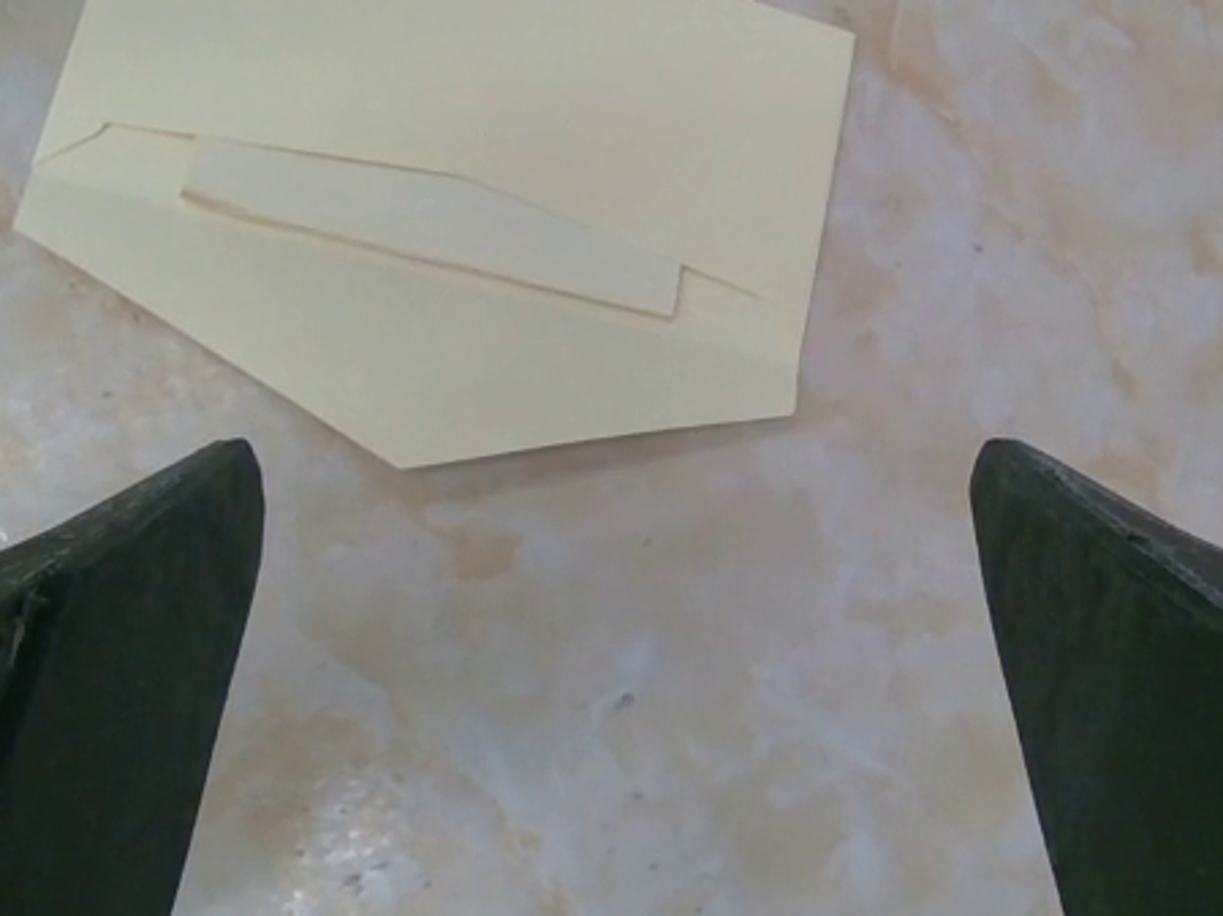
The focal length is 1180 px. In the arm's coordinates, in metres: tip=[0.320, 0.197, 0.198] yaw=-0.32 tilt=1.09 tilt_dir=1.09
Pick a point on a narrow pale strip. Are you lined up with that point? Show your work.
Narrow pale strip: pixel (436, 224)
Going straight down, the gripper lands at: (425, 506)
Offset right in the image ≈ -0.001 m
Offset up in the image ≈ 0.079 m
Image right, in the arm's axes = (cos(yaw), sin(yaw)) = (cos(-0.32), sin(-0.32)) = (0.949, -0.315)
Image up, in the arm's axes = (-sin(yaw), cos(yaw)) = (0.315, 0.949)
Move = offset right × image right + offset up × image up = -0.001 × (0.949, -0.315) + 0.079 × (0.315, 0.949) = (0.024, 0.075) m
Goal = tip + move = (0.320, 0.197) + (0.024, 0.075) = (0.344, 0.272) m
Length of the move = √(0.024² + 0.075²) = 0.079 m
Lined up (within 0.02 m)? 0.079 ≥ 0.02, so no
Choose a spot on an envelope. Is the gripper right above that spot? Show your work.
Envelope: pixel (449, 110)
Going straight down, the gripper lands at: (425, 506)
Offset right in the image ≈ 0.001 m
Offset up in the image ≈ 0.113 m
Image right, in the arm's axes = (cos(yaw), sin(yaw)) = (cos(-0.32), sin(-0.32)) = (0.949, -0.315)
Image up, in the arm's axes = (-sin(yaw), cos(yaw)) = (0.315, 0.949)
Move = offset right × image right + offset up × image up = 0.001 × (0.949, -0.315) + 0.113 × (0.315, 0.949) = (0.037, 0.107) m
Goal = tip + move = (0.320, 0.197) + (0.037, 0.107) = (0.357, 0.304) m
Length of the move = √(0.037² + 0.107²) = 0.113 m
Lined up (within 0.02 m)? 0.113 ≥ 0.02, so no
